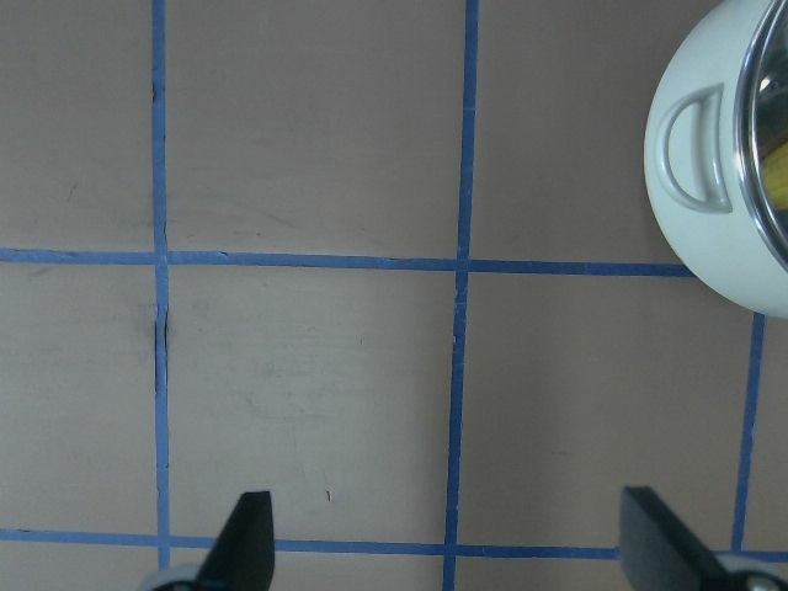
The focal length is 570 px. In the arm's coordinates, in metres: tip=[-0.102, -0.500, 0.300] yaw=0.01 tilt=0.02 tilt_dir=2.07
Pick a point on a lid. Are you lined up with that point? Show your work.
Lid: at (756, 132)
Spot straight below the gripper: (417, 338)
Offset right in the image ≈ 0.183 m
Offset up in the image ≈ 0.132 m
Image right, in the arm's axes = (cos(yaw), sin(yaw)) = (cos(0.01), sin(0.01)) = (1.000, 0.010)
Image up, in the arm's axes = (-sin(yaw), cos(yaw)) = (-0.010, 1.000)
Move = offset right · image right + offset up · image up = 0.183 · (1.000, 0.010) + 0.132 · (-0.010, 1.000) = (0.182, 0.134) m
Goal = tip + move = (-0.102, -0.500) + (0.182, 0.134) = (0.080, -0.366) m
Distance to move = √(0.182² + 0.134²) = 0.226 m
Lined up (within 0.02 m)? 0.226 ≥ 0.02, so no
